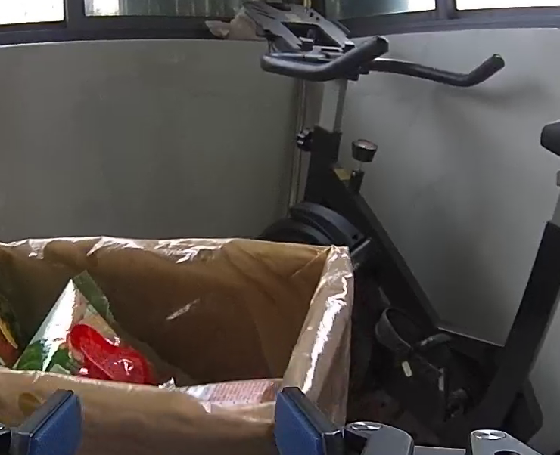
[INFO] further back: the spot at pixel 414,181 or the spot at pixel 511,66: the spot at pixel 414,181
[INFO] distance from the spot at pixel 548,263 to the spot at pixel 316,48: 62.2 cm
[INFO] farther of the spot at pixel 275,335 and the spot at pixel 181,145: the spot at pixel 181,145
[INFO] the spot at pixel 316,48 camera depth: 112.8 cm
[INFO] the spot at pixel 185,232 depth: 144.3 cm
